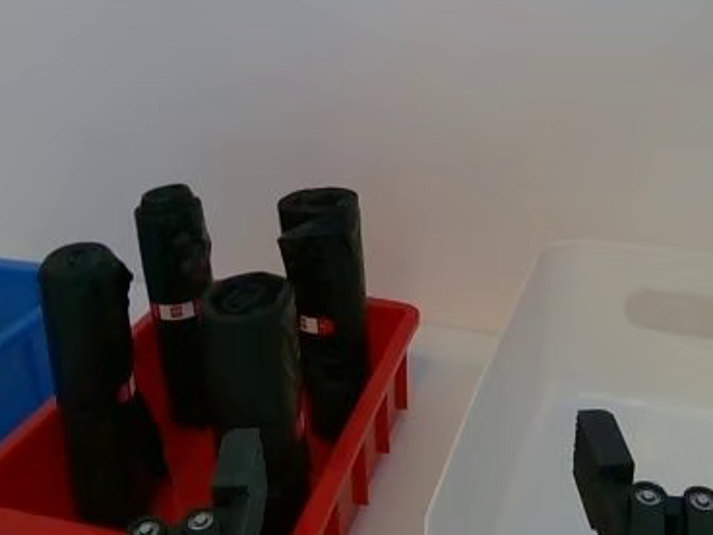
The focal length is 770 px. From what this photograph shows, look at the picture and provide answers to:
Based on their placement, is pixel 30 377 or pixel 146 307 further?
pixel 146 307

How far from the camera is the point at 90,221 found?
70.2 centimetres

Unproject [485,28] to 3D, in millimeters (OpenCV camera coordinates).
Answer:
(88, -164, 508)

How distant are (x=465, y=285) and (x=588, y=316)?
4.88 inches

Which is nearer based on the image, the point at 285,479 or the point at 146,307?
the point at 285,479

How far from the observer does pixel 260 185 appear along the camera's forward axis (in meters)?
0.62

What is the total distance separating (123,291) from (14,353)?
0.553ft

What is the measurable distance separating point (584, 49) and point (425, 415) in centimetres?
26.9

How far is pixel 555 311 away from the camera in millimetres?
497

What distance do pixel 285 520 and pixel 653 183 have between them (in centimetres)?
32.8

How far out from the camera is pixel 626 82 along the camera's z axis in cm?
49.2

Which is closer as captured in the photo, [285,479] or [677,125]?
[285,479]

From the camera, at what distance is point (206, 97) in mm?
605

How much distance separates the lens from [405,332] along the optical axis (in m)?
0.49

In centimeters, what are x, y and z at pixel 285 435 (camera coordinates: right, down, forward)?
(-3.2, 7.7, 36.5)

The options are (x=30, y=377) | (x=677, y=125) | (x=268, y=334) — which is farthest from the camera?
(x=30, y=377)

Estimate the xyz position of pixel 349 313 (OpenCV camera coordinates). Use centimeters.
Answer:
(-0.4, 2.6, 45.7)

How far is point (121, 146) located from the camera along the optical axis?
0.65m

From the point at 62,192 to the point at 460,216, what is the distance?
0.36 meters

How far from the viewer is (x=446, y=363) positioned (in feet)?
1.91

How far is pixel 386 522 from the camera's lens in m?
0.44

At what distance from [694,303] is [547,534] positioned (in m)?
0.17

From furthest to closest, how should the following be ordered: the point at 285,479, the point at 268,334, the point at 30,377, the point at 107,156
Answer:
1. the point at 107,156
2. the point at 30,377
3. the point at 285,479
4. the point at 268,334
